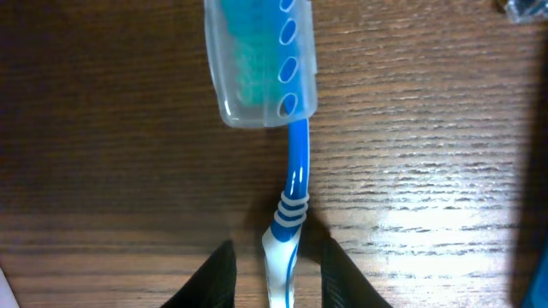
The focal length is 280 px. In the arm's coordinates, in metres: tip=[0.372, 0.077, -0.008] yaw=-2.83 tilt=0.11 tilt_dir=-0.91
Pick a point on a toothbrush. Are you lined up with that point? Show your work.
Toothbrush: at (259, 31)
Where the gripper would land: (270, 254)
Error right in the picture ≈ -0.003 m
Error up in the picture ≈ 0.069 m
Picture right, in the arm's axes = (cos(yaw), sin(yaw)) = (cos(-2.83), sin(-2.83)) = (-0.952, -0.307)
Picture up, in the arm's axes = (-sin(yaw), cos(yaw)) = (0.307, -0.952)
Move = error right * picture right + error up * picture up = -0.003 * (-0.952, -0.307) + 0.069 * (0.307, -0.952) = (0.024, -0.065) m
Target = tip + move = (0.372, 0.077) + (0.024, -0.065) = (0.396, 0.012) m
Distance to move = sqrt(0.024^2 + (-0.065)^2) = 0.069 m
Lined up (within 0.02 m)? 0.069 >= 0.02, so no
